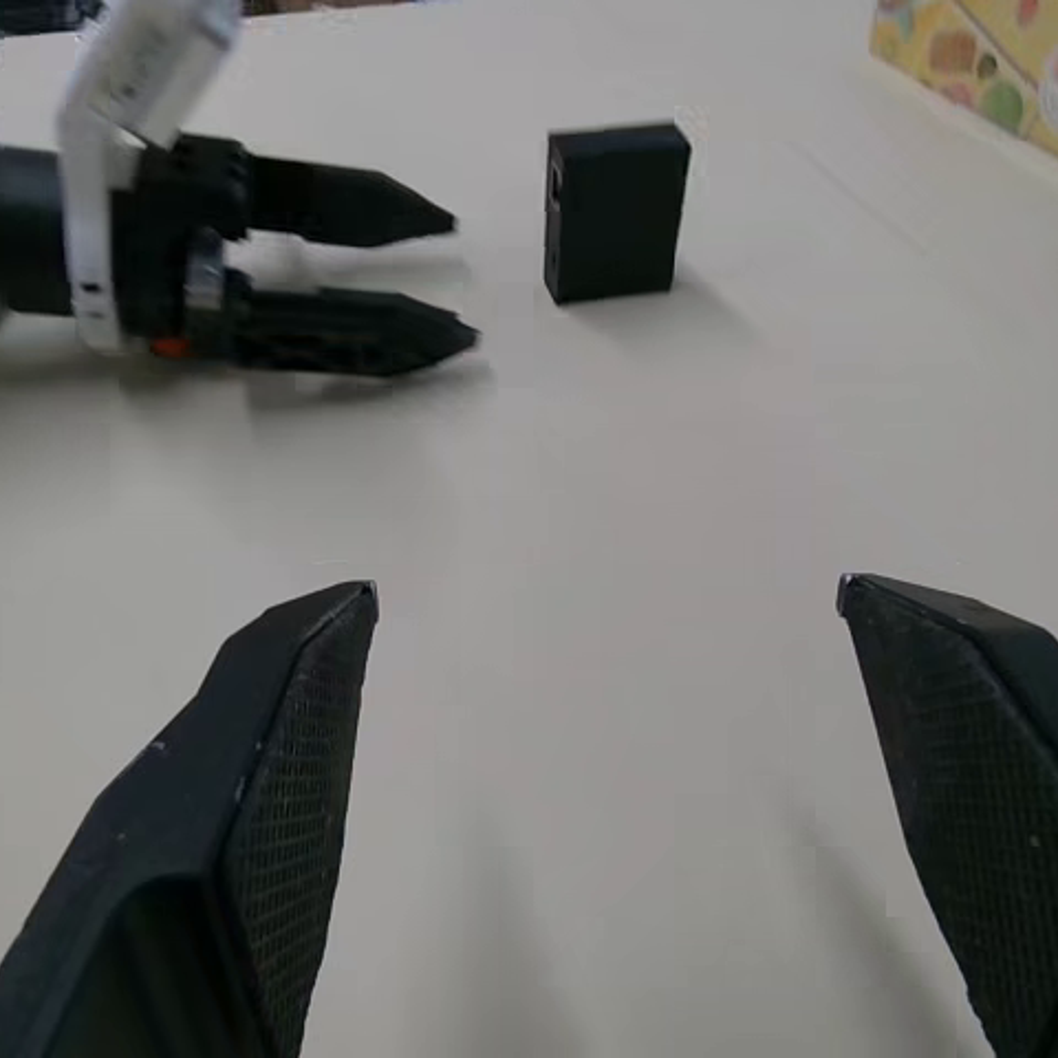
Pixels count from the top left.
Q: How wide must the gripper open to fit around the box near (616, 210)? Give it in cm.
A: 4.7
Q: Checking: how far is the box near (616, 210) from my camera right now? Give it in cm.
A: 28.8
